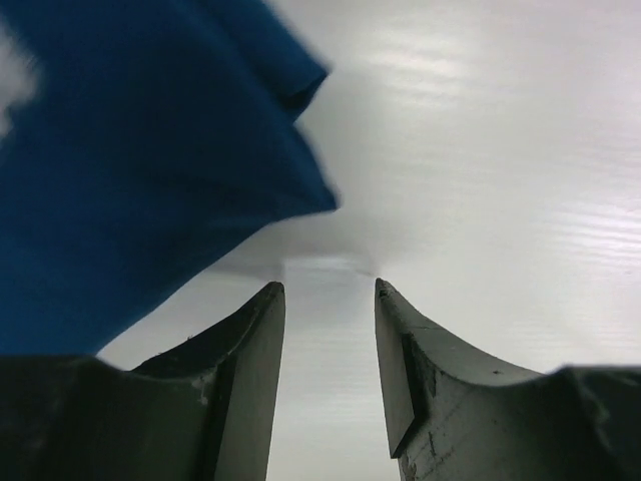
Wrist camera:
The left/right displacement of the cloth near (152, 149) relative to the tool tip is 5.5 cm left.
From the look of it, the cloth is 12.1 cm from the camera.
